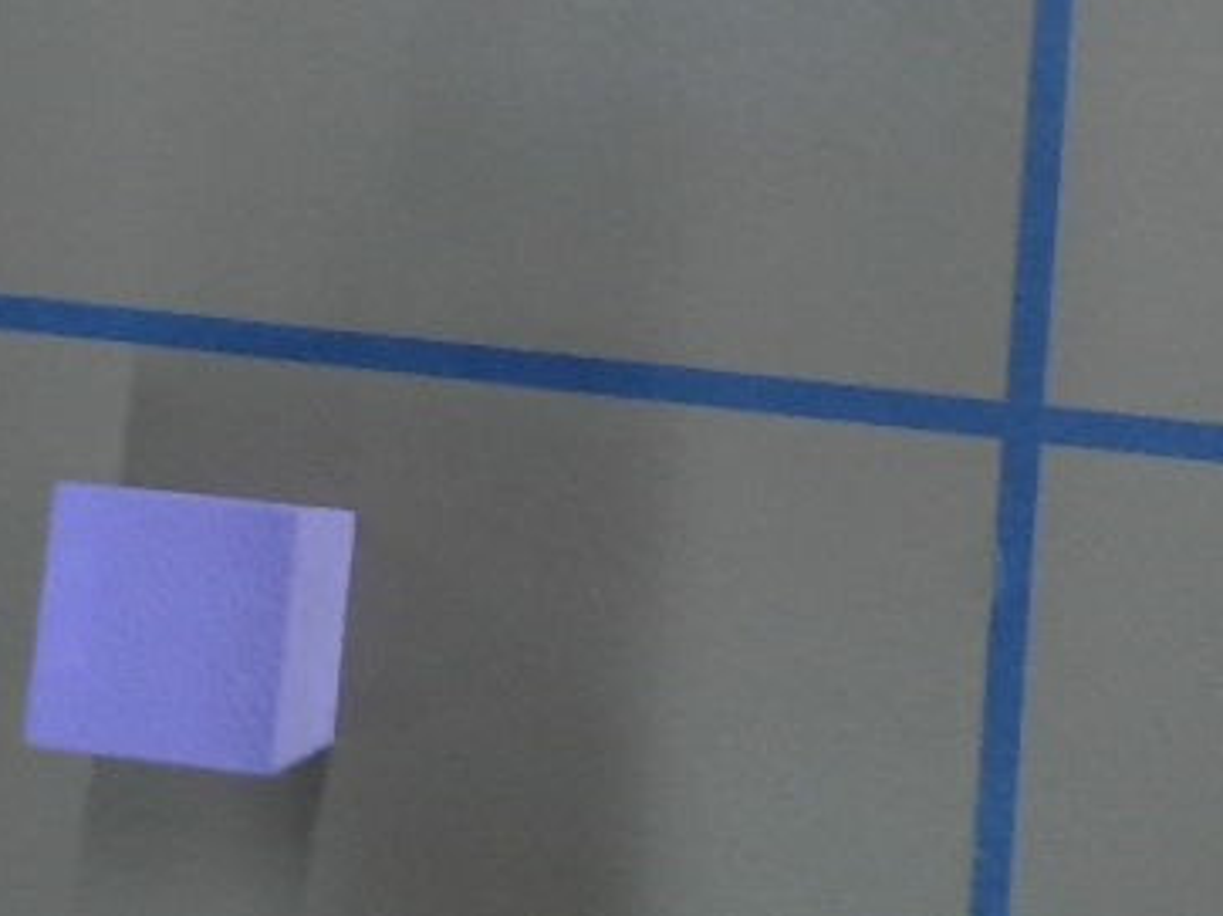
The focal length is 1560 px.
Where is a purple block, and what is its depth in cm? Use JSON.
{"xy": [190, 630], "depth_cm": 36.4}
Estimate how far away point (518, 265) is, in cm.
42.8
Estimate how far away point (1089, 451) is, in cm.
40.9
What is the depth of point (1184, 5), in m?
0.419
